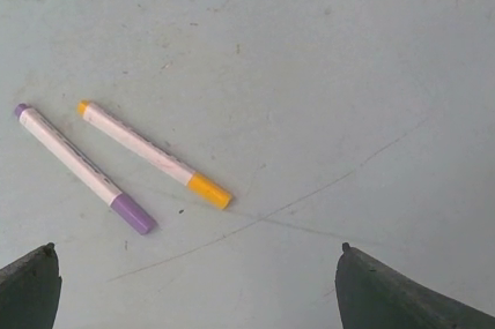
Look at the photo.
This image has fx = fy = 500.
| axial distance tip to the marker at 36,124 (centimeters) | 17.0 |
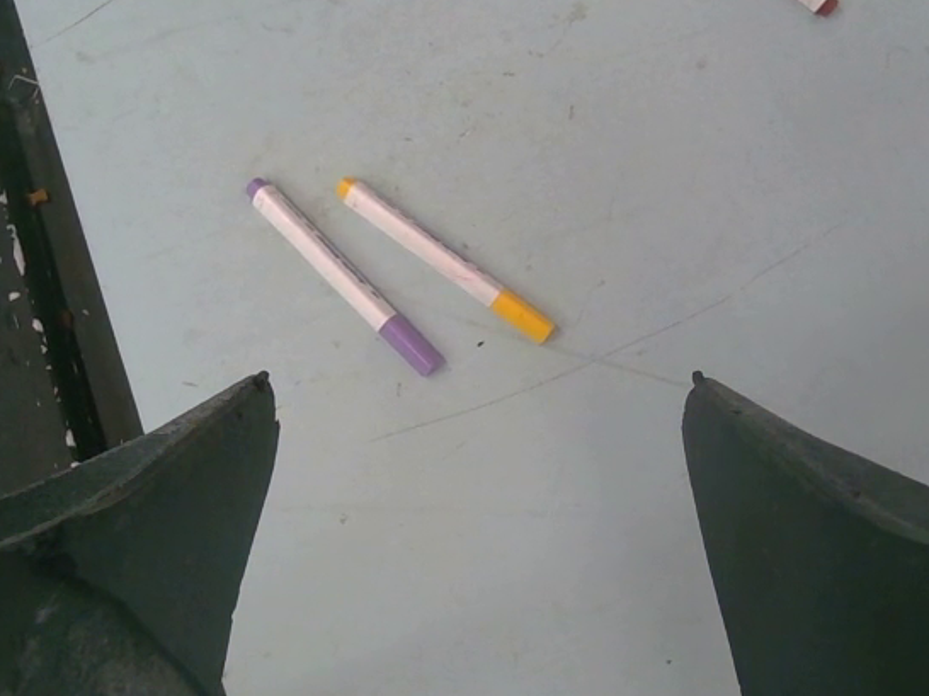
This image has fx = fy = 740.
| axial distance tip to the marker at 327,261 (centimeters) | 15.0 |
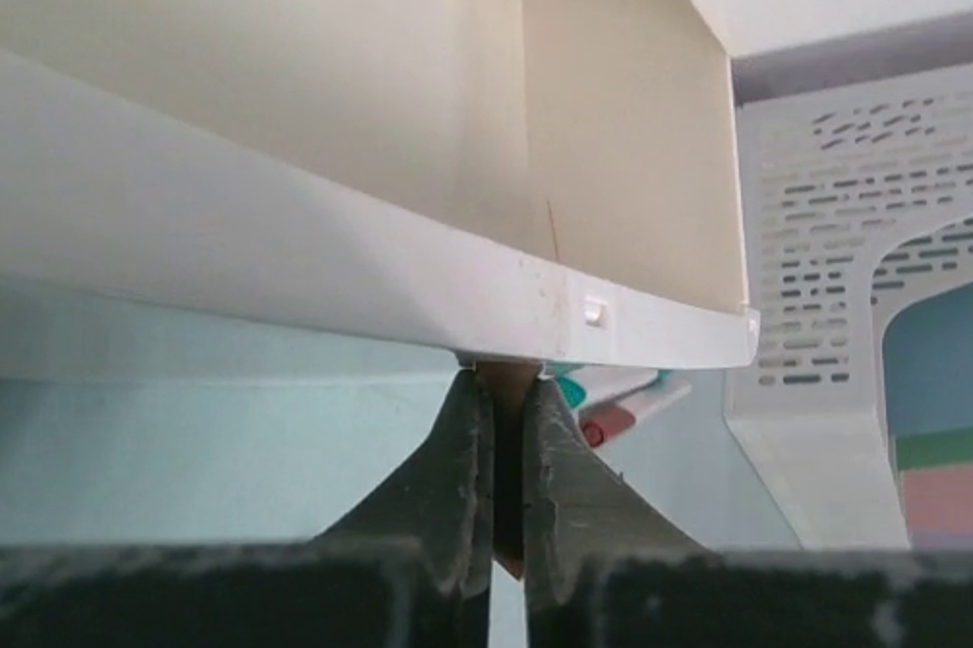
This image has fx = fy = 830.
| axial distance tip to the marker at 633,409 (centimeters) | 10.3 |
